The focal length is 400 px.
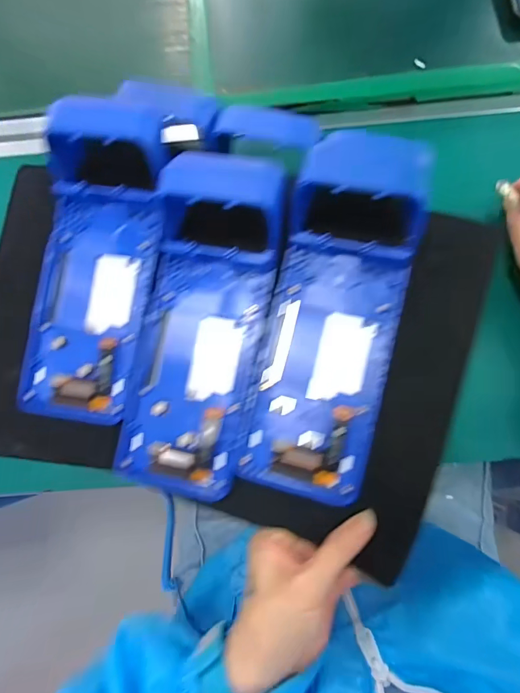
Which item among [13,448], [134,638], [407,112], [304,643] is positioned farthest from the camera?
[407,112]

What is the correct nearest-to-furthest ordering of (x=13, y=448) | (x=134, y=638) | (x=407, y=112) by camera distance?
(x=134, y=638) < (x=13, y=448) < (x=407, y=112)

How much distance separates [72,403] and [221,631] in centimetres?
18.2

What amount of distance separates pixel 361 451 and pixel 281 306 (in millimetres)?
109

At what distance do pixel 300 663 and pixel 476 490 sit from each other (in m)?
0.406

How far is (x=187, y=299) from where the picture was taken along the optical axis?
293 millimetres

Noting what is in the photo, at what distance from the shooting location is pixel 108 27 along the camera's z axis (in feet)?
2.475

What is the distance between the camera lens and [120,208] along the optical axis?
0.309 m

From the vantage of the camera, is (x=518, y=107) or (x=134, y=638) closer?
(x=134, y=638)

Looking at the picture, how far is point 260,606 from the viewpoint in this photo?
9.49 inches

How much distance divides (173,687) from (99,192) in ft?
1.067

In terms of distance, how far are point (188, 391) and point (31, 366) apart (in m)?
0.117

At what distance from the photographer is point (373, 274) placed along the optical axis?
0.273 metres

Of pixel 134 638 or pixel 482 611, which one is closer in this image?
pixel 482 611

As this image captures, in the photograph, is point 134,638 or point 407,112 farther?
point 407,112

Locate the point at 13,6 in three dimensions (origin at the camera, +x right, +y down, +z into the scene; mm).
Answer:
(-456, -629, 741)

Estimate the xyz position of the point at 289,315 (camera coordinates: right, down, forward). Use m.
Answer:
(0.020, -0.022, 0.279)

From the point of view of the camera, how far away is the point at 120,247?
11.90 inches

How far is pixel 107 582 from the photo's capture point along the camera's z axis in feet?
5.173

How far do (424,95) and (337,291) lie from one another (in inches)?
9.12

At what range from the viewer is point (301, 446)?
0.867ft

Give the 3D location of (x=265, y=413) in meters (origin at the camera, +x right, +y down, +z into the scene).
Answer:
(0.004, 0.045, 0.273)

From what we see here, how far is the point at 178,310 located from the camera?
29.1 centimetres
